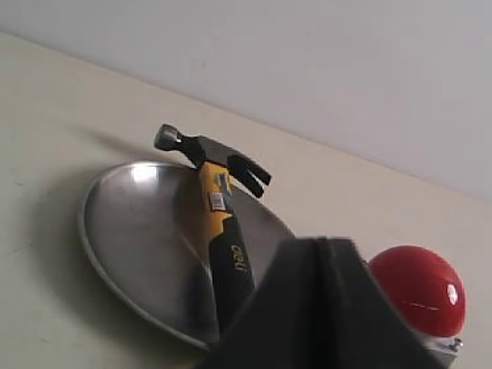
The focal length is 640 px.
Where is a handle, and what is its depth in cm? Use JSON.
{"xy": [232, 282], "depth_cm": 43.8}
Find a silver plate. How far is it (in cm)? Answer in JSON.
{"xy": [139, 221], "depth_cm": 49.2}
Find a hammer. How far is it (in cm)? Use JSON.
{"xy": [218, 162], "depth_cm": 56.8}
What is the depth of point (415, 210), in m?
0.789
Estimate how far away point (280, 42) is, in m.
0.717
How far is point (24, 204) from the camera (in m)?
0.452
